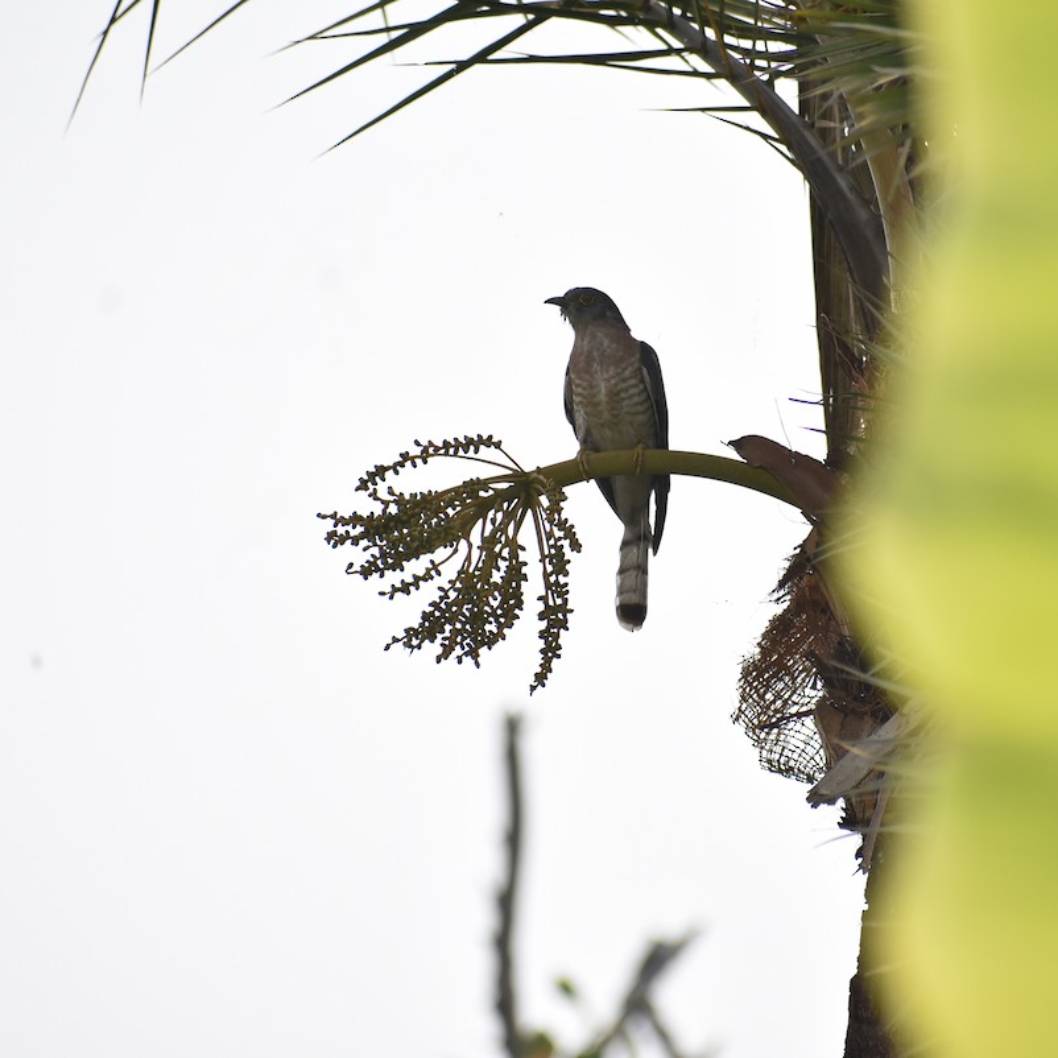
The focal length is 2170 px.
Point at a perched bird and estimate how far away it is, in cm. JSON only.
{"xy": [619, 424], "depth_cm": 205.5}
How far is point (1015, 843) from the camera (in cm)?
77.1
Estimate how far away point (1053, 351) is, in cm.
77.6
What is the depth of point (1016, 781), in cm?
77.2
